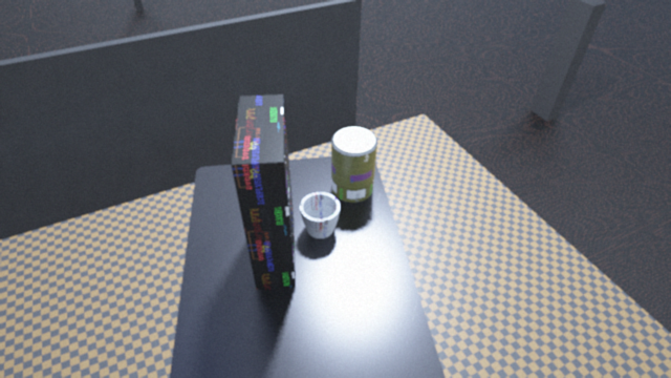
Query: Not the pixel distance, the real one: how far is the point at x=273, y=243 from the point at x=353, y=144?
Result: ~0.222 meters
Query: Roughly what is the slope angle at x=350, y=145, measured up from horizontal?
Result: ~0°
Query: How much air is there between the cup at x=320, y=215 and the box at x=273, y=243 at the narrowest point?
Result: ~0.012 meters
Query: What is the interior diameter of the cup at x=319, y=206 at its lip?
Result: ~0.053 meters
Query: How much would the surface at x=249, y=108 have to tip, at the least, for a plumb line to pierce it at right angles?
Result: ~0°
